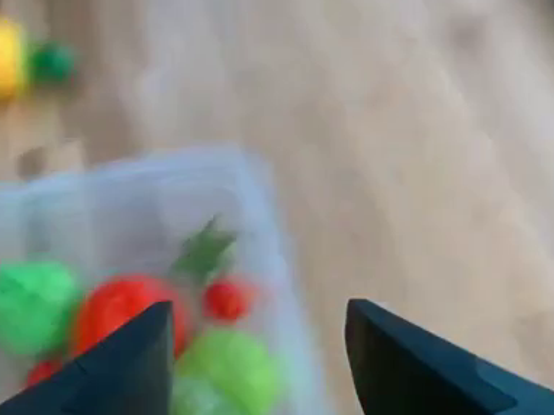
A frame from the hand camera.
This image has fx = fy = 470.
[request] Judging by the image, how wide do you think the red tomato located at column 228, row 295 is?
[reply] 2.8 cm
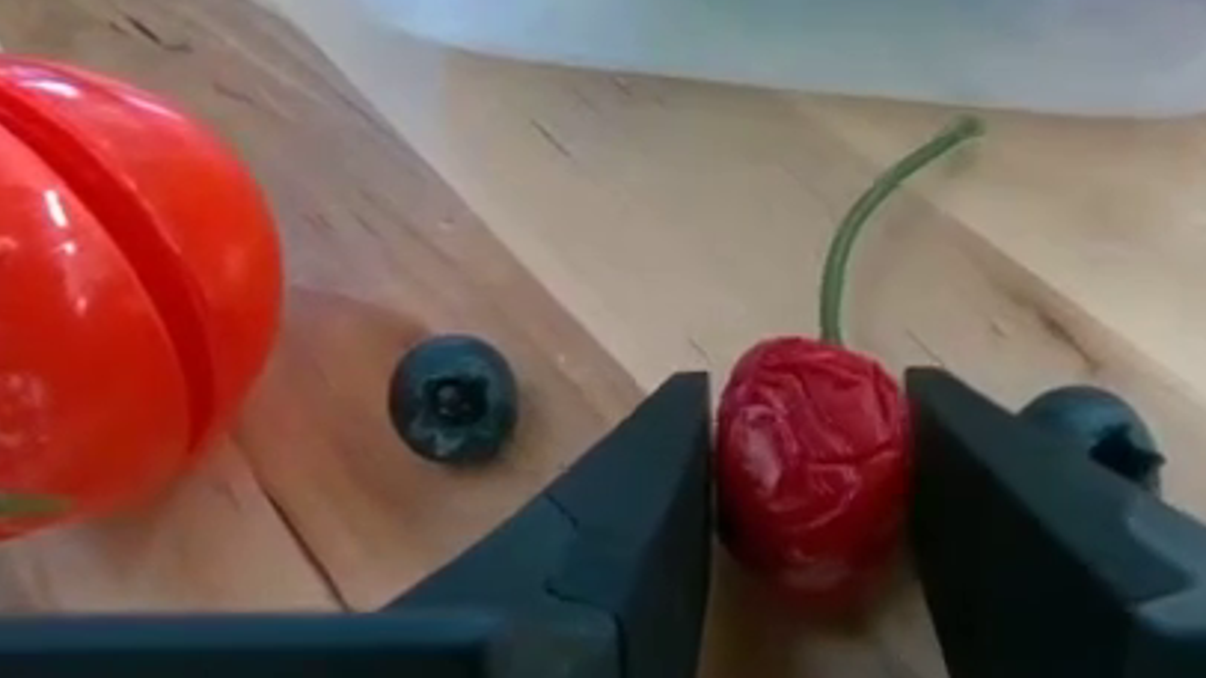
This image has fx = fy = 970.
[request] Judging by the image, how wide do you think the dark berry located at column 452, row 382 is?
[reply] 1.5 cm
